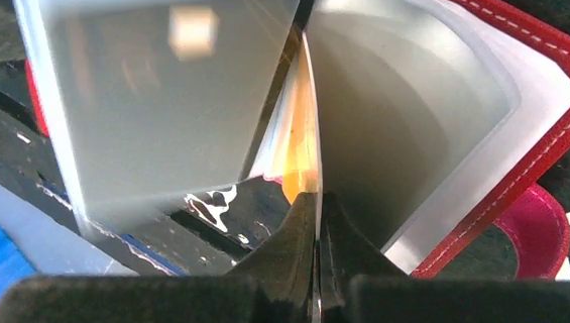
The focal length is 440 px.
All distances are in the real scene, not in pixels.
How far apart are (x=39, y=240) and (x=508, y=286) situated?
52.5cm

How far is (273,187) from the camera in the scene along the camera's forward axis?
185 millimetres

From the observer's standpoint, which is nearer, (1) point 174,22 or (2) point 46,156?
(1) point 174,22

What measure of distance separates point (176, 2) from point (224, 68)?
0.075 feet

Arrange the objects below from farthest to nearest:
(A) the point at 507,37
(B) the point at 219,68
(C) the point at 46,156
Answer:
(C) the point at 46,156 > (B) the point at 219,68 > (A) the point at 507,37

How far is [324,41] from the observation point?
0.114 meters

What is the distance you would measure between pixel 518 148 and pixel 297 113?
0.064 metres

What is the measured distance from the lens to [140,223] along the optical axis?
0.988ft

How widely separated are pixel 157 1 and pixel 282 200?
4.20 inches

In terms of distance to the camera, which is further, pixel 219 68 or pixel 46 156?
pixel 46 156

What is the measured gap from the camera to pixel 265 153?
0.153m

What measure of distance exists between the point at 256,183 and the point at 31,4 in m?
0.109

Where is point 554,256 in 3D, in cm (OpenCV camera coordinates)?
(7.4, 2.6, 11.4)

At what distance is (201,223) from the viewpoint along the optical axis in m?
0.258

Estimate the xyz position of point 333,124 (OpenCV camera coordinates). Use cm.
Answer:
(1.4, -1.1, 12.5)

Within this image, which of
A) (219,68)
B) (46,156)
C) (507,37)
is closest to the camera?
(507,37)

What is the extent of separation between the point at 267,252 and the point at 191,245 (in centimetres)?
20.2

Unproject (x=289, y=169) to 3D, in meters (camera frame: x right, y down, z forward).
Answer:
(0.002, 0.002, 0.150)

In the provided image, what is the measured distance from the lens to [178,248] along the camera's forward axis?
297mm

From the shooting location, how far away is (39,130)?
29.0 cm

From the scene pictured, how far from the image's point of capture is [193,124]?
0.431ft

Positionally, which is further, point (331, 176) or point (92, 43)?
point (331, 176)

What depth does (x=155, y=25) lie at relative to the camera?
0.340ft
